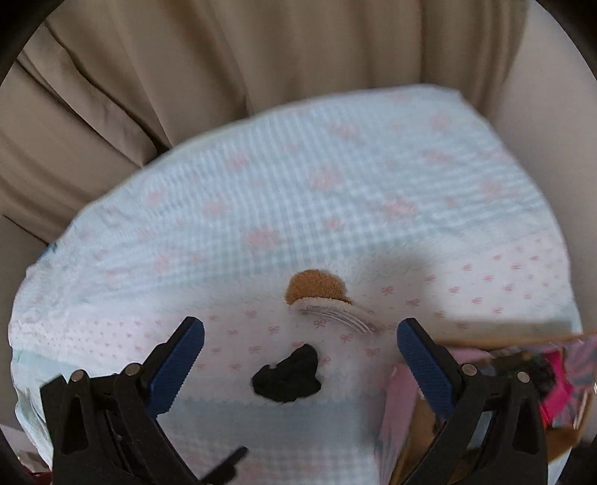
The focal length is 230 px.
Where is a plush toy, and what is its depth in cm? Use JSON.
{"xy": [316, 292], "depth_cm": 24.7}
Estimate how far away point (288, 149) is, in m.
0.346
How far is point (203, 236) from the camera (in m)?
0.343
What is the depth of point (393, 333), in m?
0.234
